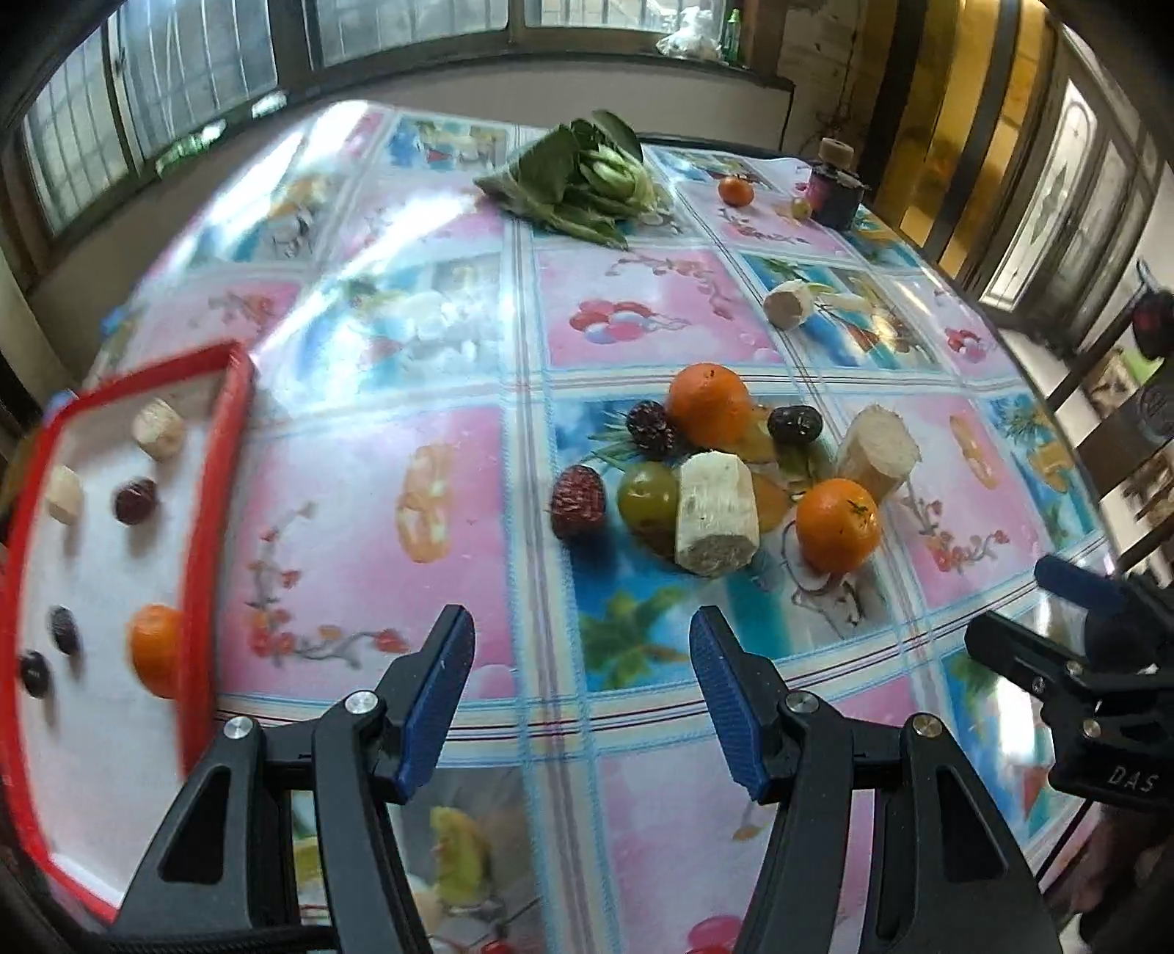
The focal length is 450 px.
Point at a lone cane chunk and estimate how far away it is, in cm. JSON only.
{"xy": [787, 305], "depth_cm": 22.4}
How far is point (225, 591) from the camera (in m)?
0.146
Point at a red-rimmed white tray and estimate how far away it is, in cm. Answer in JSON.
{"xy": [197, 507], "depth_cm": 13.2}
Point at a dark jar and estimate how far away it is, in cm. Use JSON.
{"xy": [833, 188], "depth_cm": 30.8}
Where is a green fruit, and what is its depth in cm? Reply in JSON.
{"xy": [648, 494], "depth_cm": 15.6}
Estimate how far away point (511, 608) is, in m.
0.151
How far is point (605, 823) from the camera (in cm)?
11.4
